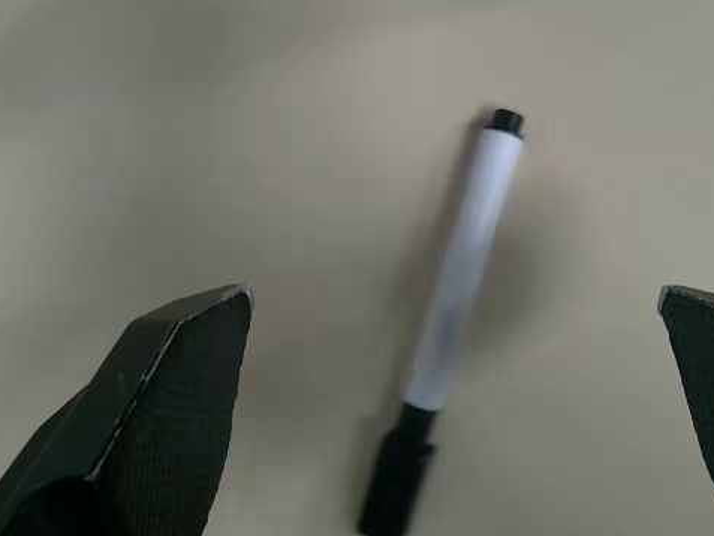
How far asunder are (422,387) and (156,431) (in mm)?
78

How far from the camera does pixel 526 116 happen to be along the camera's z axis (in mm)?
128

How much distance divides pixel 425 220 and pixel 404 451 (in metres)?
0.053

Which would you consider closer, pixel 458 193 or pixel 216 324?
pixel 216 324

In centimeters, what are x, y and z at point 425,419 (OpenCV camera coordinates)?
(1.6, 3.4, 13.4)

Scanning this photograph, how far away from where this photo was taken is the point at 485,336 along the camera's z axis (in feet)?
0.431

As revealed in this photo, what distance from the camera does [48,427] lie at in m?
0.066

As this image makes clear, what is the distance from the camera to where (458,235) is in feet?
0.435

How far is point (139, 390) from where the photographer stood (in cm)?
6.6

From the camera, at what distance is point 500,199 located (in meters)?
0.128

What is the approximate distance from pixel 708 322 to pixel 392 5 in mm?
98

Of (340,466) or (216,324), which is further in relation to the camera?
(340,466)

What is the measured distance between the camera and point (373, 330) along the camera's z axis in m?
0.140

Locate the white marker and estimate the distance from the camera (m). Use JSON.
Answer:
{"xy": [448, 325], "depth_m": 0.134}

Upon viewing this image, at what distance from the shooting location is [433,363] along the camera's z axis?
135mm

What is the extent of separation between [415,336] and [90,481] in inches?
3.48

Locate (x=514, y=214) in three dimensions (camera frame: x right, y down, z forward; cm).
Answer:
(3.5, -1.2, 12.9)
